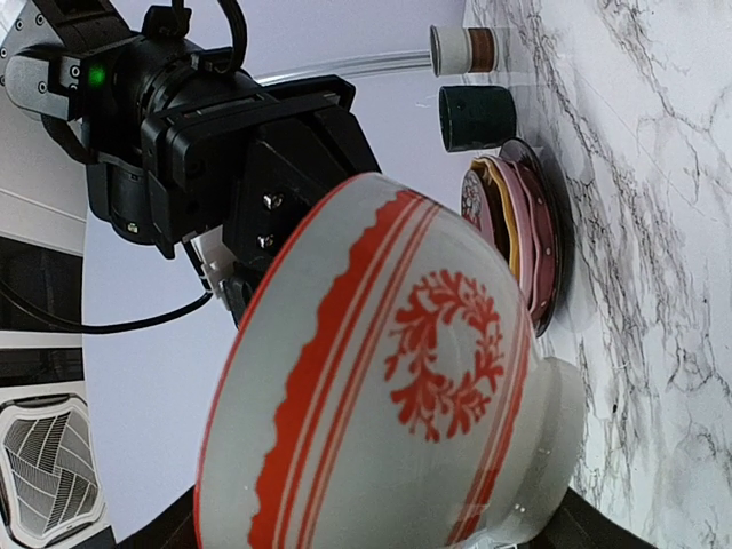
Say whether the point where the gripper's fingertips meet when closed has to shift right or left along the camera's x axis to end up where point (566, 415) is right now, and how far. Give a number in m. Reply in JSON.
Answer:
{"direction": "right", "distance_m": 0.037}

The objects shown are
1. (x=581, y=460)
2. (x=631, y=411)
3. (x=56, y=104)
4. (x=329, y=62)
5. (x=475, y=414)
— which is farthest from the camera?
(x=329, y=62)

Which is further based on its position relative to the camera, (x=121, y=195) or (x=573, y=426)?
(x=121, y=195)

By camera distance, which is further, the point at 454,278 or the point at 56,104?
the point at 56,104

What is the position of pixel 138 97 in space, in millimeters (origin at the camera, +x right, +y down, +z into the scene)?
(-115, -91, 151)

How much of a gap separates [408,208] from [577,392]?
5.1 cm

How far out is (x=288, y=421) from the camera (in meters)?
0.053

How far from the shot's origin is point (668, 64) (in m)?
0.144

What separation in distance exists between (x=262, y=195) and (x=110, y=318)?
0.861 m

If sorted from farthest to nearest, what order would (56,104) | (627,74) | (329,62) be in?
(329,62) > (627,74) > (56,104)

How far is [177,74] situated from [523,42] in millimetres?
365

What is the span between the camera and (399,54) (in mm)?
728

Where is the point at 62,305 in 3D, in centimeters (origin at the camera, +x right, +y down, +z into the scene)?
(-205.9, 15.4, 198.4)

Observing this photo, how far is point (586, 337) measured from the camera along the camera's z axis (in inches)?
12.16

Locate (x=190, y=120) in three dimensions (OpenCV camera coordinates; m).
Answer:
(-0.060, -0.053, 0.110)

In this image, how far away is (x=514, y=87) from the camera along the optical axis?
1.342 feet

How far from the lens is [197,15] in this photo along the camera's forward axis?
542mm

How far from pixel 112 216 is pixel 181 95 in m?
0.113

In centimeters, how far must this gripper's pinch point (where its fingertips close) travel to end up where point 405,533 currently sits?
3.8

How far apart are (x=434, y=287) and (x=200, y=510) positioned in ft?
0.180

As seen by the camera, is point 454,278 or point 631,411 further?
point 631,411

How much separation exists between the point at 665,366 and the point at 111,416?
0.992 meters

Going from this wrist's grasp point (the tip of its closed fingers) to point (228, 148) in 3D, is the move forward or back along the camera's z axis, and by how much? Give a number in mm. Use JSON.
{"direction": "forward", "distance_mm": 25}

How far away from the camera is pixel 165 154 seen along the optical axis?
112 millimetres

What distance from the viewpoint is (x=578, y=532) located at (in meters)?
0.063

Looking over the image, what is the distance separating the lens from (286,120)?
4.86 inches

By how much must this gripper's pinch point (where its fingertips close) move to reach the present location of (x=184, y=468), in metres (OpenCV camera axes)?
(-0.404, 0.344, 0.601)
